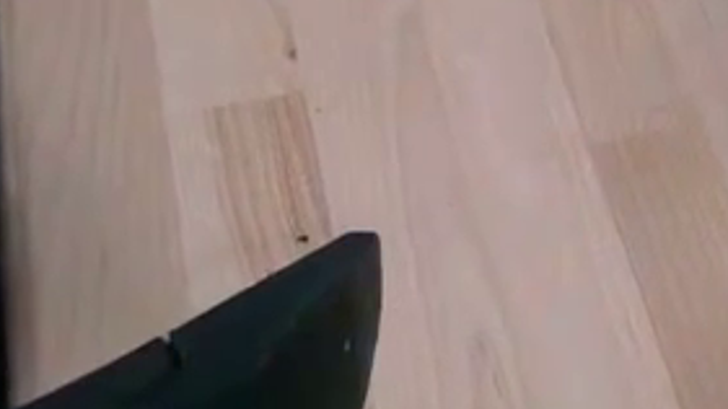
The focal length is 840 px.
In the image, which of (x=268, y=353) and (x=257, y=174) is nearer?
(x=268, y=353)

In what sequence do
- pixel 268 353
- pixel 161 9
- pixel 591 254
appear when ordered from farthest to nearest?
pixel 161 9 > pixel 591 254 > pixel 268 353

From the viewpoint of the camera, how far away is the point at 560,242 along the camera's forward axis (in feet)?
0.929

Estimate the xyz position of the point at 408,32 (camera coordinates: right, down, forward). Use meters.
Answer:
(0.017, -0.064, 0.314)

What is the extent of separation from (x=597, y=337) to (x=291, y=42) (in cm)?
15.1

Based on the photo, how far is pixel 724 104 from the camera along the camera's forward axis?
0.301 m

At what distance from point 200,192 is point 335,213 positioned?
0.044 metres

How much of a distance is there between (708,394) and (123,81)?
0.224m

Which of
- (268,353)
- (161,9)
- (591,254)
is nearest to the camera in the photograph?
(268,353)

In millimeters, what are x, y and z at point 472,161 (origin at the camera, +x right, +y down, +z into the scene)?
(39, -15, 295)

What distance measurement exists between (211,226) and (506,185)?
98mm

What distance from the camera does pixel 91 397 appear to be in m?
0.071

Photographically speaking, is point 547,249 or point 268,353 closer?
point 268,353

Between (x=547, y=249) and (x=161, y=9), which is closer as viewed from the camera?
(x=547, y=249)

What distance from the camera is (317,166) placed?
296mm

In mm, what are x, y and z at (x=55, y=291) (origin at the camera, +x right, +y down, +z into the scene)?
(-91, 25, 283)

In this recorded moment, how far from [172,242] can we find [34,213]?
0.142 feet

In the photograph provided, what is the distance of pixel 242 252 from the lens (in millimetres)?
286

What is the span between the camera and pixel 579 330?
273 mm

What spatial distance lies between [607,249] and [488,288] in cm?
4.4

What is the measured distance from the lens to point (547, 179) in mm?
292

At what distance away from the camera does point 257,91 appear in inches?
12.07

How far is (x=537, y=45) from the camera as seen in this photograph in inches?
12.28
